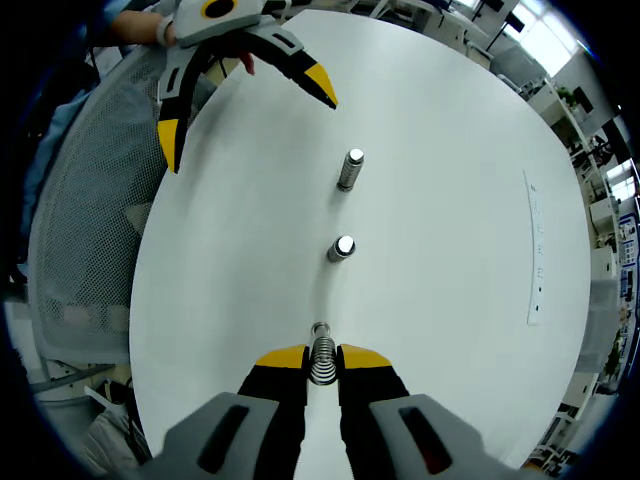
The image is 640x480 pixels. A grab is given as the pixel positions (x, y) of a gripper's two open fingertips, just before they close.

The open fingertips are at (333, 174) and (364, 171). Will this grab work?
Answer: Yes

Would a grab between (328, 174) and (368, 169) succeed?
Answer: Yes

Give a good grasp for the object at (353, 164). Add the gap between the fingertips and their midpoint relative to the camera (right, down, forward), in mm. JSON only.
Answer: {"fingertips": [[329, 166], [368, 181]], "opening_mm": 38, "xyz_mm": [23, -70, 188]}

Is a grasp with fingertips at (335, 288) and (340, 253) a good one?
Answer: No

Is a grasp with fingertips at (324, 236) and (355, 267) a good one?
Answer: Yes

